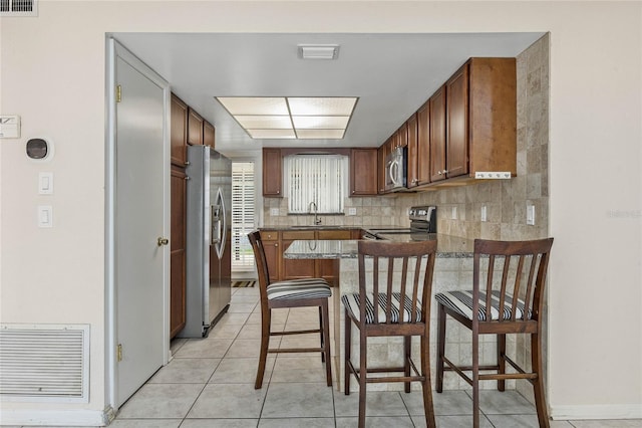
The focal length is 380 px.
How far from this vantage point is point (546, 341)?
2.10 m

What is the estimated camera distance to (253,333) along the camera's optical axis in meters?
3.49

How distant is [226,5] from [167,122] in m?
1.09

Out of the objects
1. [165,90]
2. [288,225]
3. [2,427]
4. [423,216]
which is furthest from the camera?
[288,225]

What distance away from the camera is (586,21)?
2.07 metres

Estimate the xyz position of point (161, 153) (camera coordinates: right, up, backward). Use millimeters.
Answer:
(-1153, 437, -2705)

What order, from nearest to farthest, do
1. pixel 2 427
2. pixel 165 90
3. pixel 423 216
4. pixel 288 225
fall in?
pixel 2 427
pixel 165 90
pixel 423 216
pixel 288 225

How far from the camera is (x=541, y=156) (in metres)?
2.14

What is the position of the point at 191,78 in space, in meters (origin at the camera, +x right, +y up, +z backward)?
(-0.95, 0.98, -2.73)

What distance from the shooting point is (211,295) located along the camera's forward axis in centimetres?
346

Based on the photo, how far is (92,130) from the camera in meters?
2.05

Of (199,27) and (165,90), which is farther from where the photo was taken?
(165,90)

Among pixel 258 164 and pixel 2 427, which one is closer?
pixel 2 427

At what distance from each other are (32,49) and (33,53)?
23 mm

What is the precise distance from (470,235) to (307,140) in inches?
106

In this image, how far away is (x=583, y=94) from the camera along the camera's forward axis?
6.79 feet

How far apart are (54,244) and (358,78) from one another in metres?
2.17

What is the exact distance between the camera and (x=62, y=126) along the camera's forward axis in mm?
2049

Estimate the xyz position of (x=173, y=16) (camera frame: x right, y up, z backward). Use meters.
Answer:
(-0.81, 1.08, -2.05)

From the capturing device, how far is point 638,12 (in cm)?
207

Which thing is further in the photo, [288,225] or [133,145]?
[288,225]

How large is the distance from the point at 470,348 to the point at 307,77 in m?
2.14

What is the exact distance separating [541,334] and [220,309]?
286 cm
